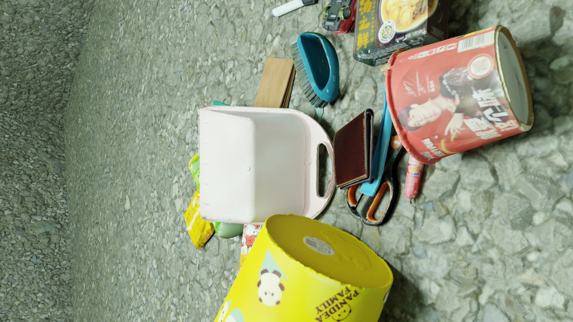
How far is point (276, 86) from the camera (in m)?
0.805
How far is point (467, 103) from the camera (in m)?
0.383
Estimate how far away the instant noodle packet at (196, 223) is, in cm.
99.5
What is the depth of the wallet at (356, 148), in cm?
59.4
